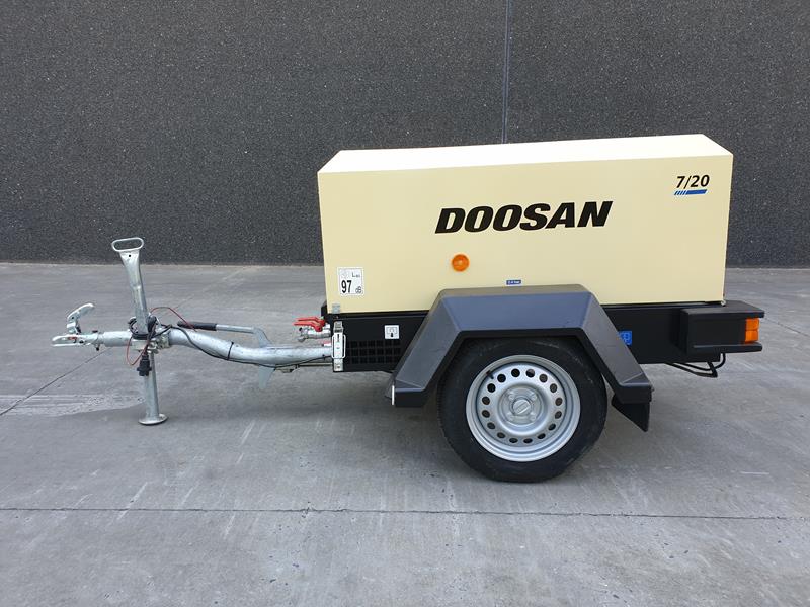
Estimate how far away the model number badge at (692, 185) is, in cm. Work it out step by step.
Endpoints: (675, 186), (709, 184)
True size ≈ 10.8 cm
Size in the image = √((709 - 675)² + (186 - 184)²) = 34 px
Focal length ≈ 610 px
Distance from the camera = focal length · true size / size in the image = 610 · 10.8 / 34 = 193.8 cm
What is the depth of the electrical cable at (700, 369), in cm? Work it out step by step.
Endpoints: (666, 364), (726, 354)
True size ≈ 20.7 cm
Size in the image = √((726 - 666)² + (364 - 354)²) = 61 px
Distance from the camera = focal length · true size / size in the image = 610 · 20.7 / 61 = 207.0 cm
